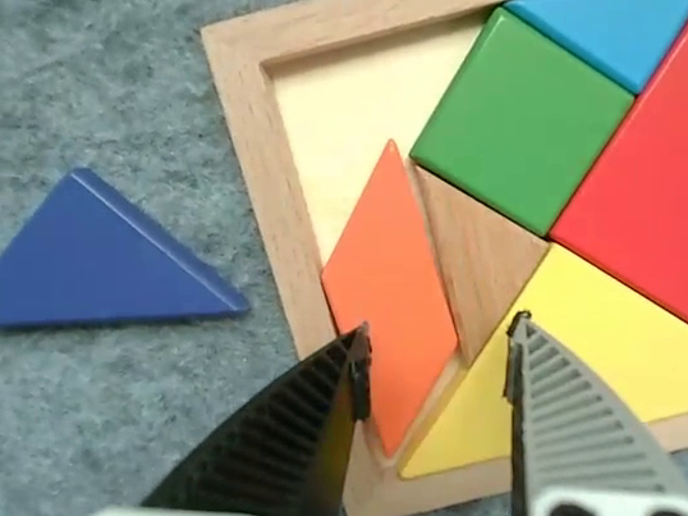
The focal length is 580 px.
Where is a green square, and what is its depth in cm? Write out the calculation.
Location: (519, 117)
Edge pixels: (477, 199), (566, 50)
Apparent span = √((566 - 477)² + (199 - 50)²) = 174 px
Physical span ≈ 3.6 cm
Distance = focal length × physical span / apparent span = 580 × 3.6 / 174 = 12.0 cm
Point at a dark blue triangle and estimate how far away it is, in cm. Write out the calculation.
Location: (102, 260)
Edge pixels: (115, 189), (121, 321)
Apparent span = √((121 - 115)² + (321 - 189)²) = 132 px
Physical span ≈ 2.9 cm
Distance = focal length × physical span / apparent span = 580 × 2.9 / 132 = 12.7 cm
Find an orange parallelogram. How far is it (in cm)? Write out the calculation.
Location: (390, 284)
Edge pixels: (333, 314), (441, 283)
Apparent span = √((441 - 333)² + (314 - 283)²) = 112 px
Physical span ≈ 2.6 cm
Distance = focal length × physical span / apparent span = 580 × 2.6 / 112 = 13.5 cm
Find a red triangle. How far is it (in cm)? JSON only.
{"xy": [684, 219], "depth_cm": 12.9}
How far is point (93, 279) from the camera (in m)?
0.13
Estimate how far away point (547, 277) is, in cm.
13.1
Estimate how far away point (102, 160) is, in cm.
13.2
